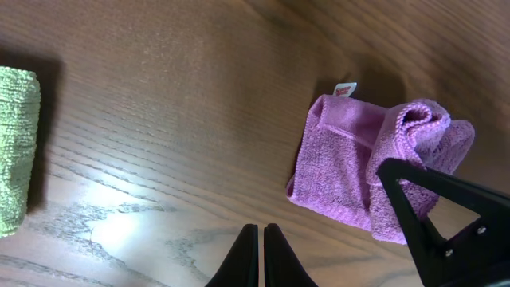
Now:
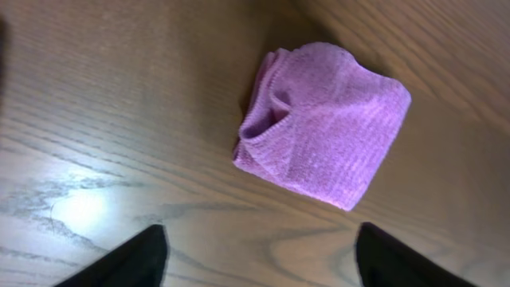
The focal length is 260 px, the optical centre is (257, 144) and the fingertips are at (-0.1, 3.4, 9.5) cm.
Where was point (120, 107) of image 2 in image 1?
[156, 135]
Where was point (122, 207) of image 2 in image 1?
[155, 231]
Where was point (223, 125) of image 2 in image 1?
[254, 152]
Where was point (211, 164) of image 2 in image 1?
[241, 190]
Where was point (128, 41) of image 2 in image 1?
[165, 73]
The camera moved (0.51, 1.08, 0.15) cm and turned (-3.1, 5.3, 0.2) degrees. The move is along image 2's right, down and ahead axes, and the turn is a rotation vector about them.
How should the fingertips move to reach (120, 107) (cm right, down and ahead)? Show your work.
In image 1: (156, 135)
Lens distortion: small
Corrected for the turn = (156, 135) rotated by (3.1, -5.3, -0.2) degrees = (127, 121)
Disparity in y = 121 - 107 = 14 px
Pixels from centre = 121 - 144 = -23 px
Depth = (focal length * move down - pixels from centre * move ahead) / disparity = (260 * 1.08 - (-23) * 0.15) / 14 = (280.8 - (-3.45)) / 14 = 284.25 / 14 = 20.3 cm
Right of the camera = (x - centre x) * depth / focal length = (120 - 257) * 20.3 / 260 = -10.7 cm
Down from the camera = (y - centre y) * depth / focal length = (107 - 144) * 20.3 / 260 = -2.9 cm
From the fingertips = (right, down, depth) - fingertips = (-10.7, -2.9, 20.3) - (-0.1, 3.4, 9.5) = (-10.6, -6.3, 10.8) cm
Between the fingers? no
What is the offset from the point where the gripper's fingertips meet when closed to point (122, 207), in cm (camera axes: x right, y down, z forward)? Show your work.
In image 1: (155, 231)
Lens distortion: small
Corrected for the turn = (155, 231) rotated by (3.1, -5.3, -0.2) degrees = (128, 219)
Disparity in y = 219 - 207 = 12 px
Pixels from centre = 219 - 144 = 75 px
Depth = (focal length * move down - pixels from centre * move ahead) / disparity = (260 * 1.08 - 75 * 0.15) / 12 = (280.8 - 11.25) / 12 = 269.55 / 12 = 22.5 cm
Right of the camera ≈ -11.8 cm
Down from the camera ≈ 5.6 cm
From the fingertips = (right, down, depth) - fingertips = (-11.8, 5.6, 22.5) - (-0.1, 3.4, 9.5) = (-11.7, 2.2, 13.0) cm
Between the fingers? no
